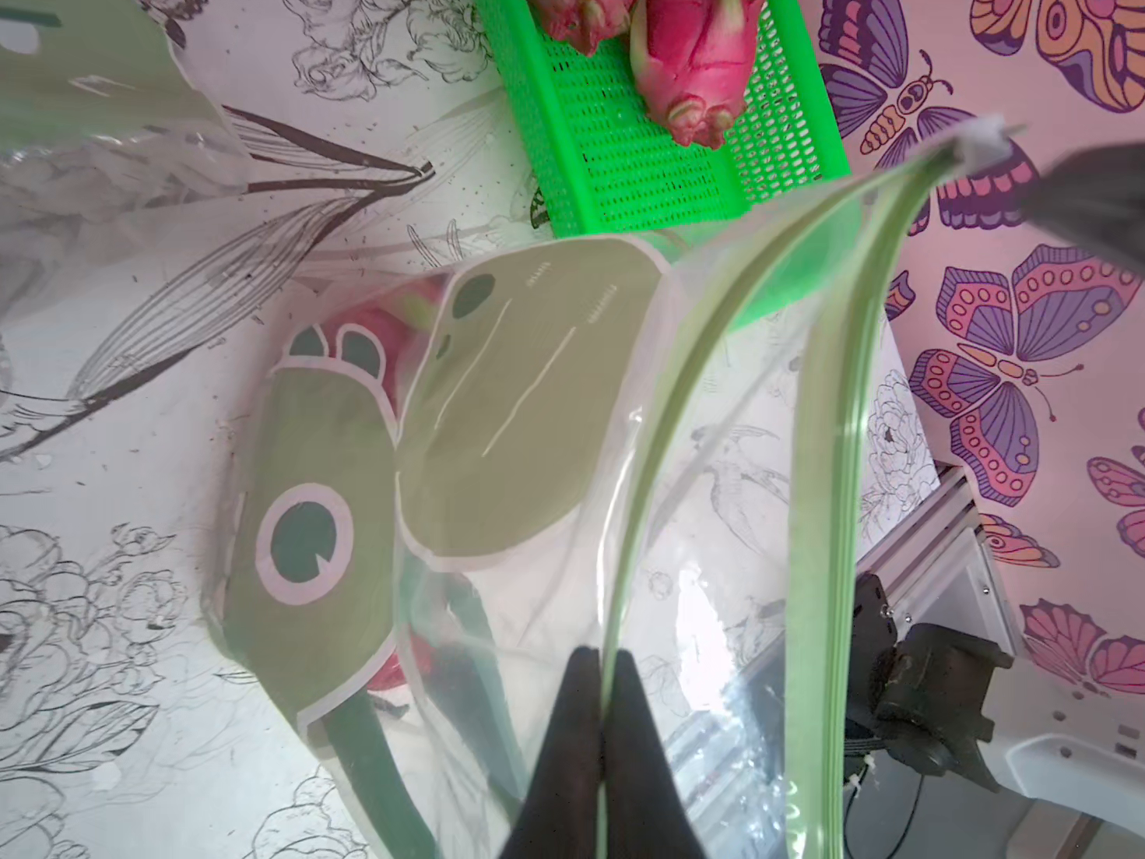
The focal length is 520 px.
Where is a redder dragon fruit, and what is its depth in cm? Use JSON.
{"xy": [693, 26], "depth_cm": 37.5}
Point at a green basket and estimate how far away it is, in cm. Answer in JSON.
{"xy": [621, 182], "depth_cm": 43.5}
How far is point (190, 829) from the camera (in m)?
0.26
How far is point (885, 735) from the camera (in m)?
0.38
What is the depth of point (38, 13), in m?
0.21
